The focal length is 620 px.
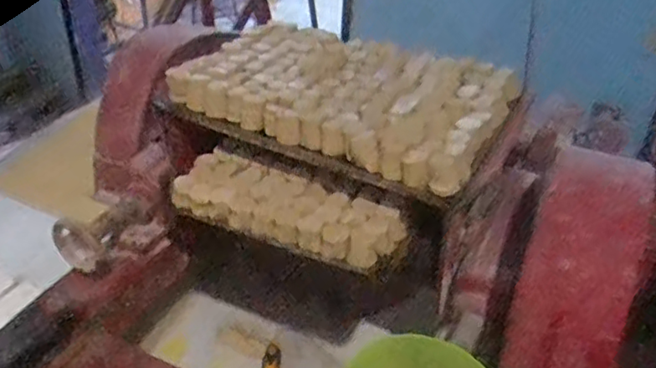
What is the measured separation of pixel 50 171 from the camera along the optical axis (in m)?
2.544

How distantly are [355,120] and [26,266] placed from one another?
186.2cm

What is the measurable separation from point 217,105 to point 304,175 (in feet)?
0.521

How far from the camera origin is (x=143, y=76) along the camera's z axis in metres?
1.089

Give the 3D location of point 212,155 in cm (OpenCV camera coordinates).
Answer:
(-16.8, -4.1, 90.4)

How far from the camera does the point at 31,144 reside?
2616 millimetres

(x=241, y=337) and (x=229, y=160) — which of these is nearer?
(x=229, y=160)

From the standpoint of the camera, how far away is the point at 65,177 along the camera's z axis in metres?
2.530

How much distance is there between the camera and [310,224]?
78.8 cm

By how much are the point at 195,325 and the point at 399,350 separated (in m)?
0.726

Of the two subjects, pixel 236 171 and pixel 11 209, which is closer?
pixel 236 171

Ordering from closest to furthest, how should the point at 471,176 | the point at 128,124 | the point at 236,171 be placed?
1. the point at 471,176
2. the point at 236,171
3. the point at 128,124

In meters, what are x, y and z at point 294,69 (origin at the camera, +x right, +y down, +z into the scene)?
(-0.052, -0.177, 0.958)

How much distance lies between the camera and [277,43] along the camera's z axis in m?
1.045

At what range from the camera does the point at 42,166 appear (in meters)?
2.566

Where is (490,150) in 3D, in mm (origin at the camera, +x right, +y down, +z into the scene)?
(219, -45, 838)

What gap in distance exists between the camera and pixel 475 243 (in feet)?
2.679

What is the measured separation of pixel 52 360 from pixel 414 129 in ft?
1.842

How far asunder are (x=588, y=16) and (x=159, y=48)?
732mm

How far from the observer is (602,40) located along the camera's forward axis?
1.036 meters

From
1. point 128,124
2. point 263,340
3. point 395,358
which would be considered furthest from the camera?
point 263,340

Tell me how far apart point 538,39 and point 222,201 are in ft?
2.478
